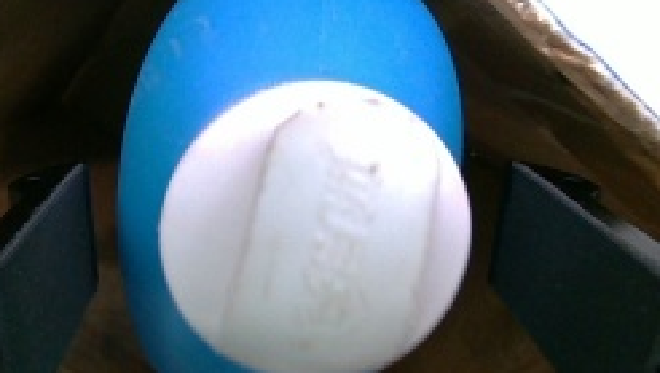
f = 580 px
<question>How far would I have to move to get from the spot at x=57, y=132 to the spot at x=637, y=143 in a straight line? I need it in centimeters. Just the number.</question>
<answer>17.1</answer>
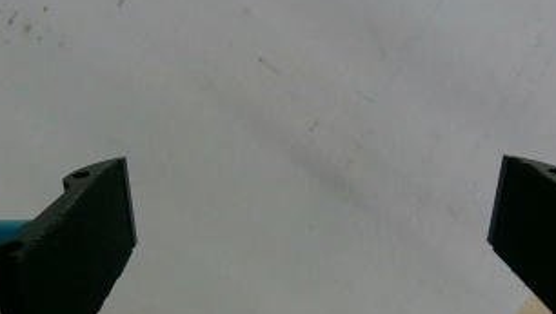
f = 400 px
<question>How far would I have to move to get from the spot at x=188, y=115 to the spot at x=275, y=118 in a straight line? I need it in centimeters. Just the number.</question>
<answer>4.8</answer>
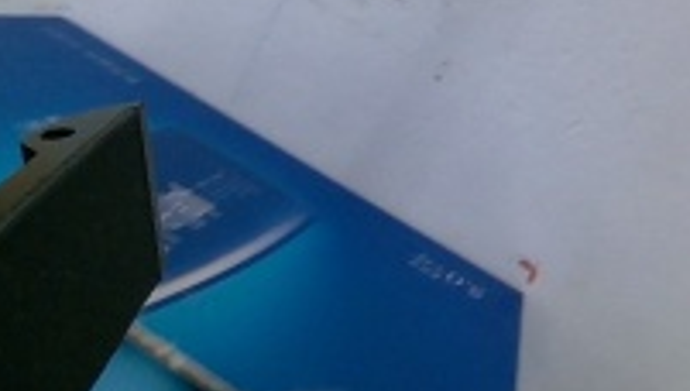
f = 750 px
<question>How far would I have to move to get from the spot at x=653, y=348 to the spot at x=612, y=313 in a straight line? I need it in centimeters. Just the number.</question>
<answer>2.4</answer>
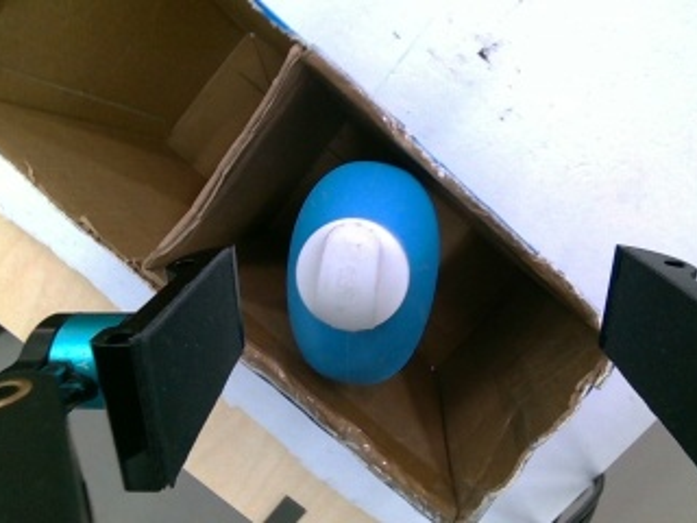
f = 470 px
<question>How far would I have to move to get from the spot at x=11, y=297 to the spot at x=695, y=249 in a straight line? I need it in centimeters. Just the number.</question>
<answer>51.2</answer>
